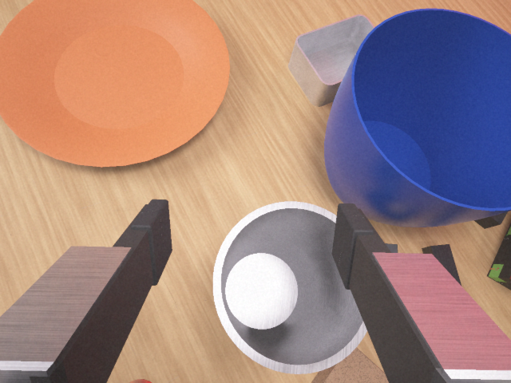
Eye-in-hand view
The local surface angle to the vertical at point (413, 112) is 18 deg.
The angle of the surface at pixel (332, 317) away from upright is 2 deg.
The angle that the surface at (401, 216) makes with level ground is 83 deg.
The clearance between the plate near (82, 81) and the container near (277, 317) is 111 millimeters.
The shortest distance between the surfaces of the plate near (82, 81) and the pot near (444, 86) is 105 millimeters.
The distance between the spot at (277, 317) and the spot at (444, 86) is 263 millimeters.
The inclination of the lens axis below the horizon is 70 deg.
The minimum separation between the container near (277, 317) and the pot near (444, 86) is 53 millimeters.
